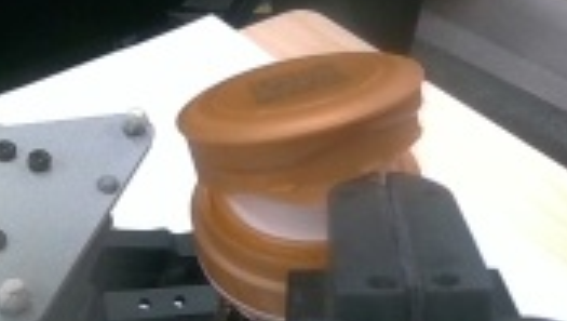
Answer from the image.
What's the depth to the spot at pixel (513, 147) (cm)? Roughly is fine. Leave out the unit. 52
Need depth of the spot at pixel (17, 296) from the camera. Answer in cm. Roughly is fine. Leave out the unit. 11
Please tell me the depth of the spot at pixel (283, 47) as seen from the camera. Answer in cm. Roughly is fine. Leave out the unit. 60
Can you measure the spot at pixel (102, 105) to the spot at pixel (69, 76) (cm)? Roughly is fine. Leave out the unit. 5
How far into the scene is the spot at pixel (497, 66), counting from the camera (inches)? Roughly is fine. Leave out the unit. 70
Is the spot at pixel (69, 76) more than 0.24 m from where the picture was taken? Yes
